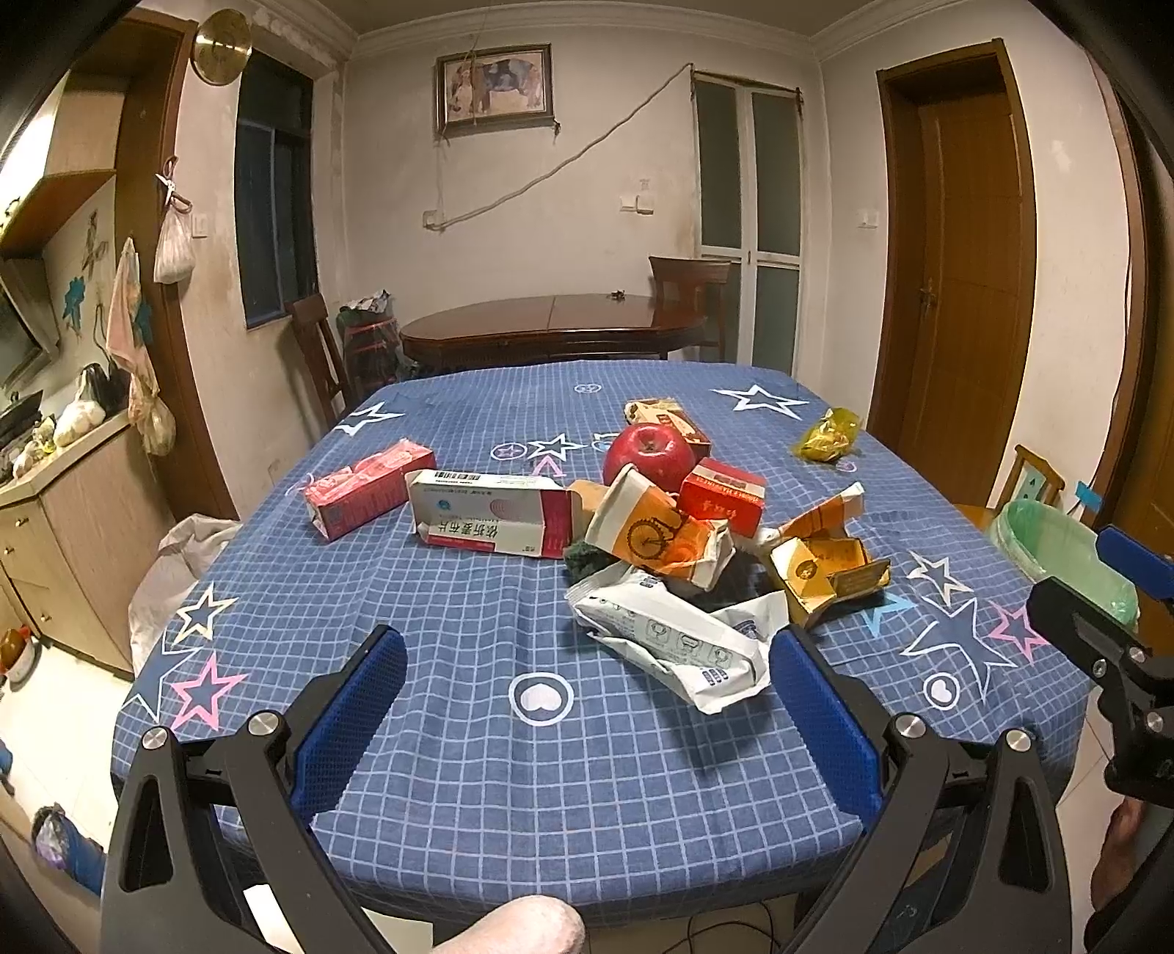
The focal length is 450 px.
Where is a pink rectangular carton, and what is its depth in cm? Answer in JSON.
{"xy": [367, 489], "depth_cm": 36.5}
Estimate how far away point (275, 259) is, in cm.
139.9
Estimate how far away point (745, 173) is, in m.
1.803
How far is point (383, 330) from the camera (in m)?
1.890
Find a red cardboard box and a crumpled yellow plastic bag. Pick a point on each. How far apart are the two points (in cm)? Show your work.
Red cardboard box: pixel (723, 496), depth ≈ 28.4 cm
Crumpled yellow plastic bag: pixel (830, 437), depth ≈ 43.8 cm
Gap across the image ≈ 18.8 cm
Depth gap = 43.8 - 28.4 = 15.4 cm
Total distance = √(gap across the image² + depth gap²) = √(18.8² + 15.4²) = 24.3 cm
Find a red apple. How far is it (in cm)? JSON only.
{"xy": [650, 456], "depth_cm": 34.8}
